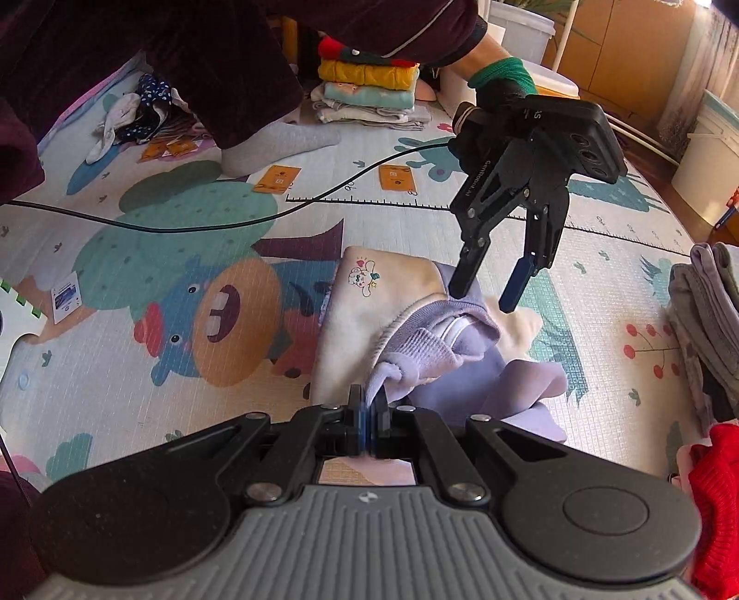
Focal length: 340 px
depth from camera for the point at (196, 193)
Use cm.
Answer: About 52.0 cm.
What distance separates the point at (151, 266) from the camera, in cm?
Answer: About 41.5 cm.
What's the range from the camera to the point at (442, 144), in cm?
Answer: About 67.3 cm.
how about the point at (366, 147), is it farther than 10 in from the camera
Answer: Yes.
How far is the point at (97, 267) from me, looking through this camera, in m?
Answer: About 0.409 m.
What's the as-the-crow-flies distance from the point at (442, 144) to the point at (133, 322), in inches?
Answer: About 26.4 in.
